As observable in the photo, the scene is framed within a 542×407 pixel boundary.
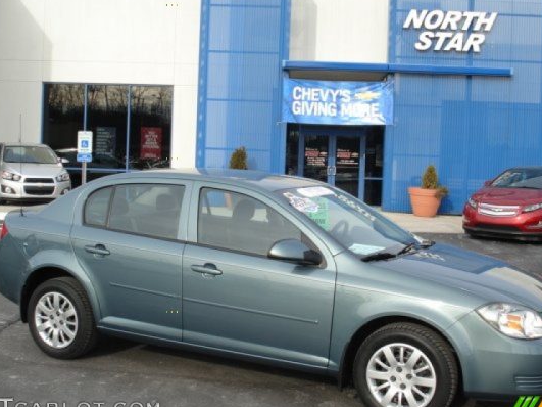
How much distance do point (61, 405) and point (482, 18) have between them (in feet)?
52.7

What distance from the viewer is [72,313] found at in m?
4.84

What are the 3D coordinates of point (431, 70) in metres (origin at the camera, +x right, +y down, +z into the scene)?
(4.35, -3.62, 16.77)

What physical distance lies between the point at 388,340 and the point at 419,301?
31cm

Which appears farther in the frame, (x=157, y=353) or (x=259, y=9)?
(x=259, y=9)

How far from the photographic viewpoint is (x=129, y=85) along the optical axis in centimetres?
1928

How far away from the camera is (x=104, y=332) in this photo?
15.7 feet

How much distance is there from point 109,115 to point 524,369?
17555 millimetres

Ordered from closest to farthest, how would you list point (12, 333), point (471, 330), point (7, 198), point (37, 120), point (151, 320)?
point (471, 330) → point (151, 320) → point (12, 333) → point (7, 198) → point (37, 120)

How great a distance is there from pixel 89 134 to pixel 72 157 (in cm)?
620

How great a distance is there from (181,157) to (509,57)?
32.7 ft

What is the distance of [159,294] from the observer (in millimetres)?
4495

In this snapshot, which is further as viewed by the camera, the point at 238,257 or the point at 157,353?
the point at 157,353

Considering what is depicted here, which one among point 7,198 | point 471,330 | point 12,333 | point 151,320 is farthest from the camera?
point 7,198

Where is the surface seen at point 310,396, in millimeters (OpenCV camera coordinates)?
(273, 1316, 4270)

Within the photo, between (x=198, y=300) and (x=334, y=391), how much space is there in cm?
114

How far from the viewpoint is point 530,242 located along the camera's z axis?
38.5 ft

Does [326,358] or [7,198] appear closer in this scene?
[326,358]

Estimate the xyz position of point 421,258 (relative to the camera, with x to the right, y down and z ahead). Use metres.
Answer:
(1.06, 0.38, 4.36)

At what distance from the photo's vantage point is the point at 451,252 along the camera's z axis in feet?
15.7

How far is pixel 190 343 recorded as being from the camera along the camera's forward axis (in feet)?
14.5

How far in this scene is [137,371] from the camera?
4717mm

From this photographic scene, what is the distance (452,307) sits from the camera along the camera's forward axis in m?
3.70
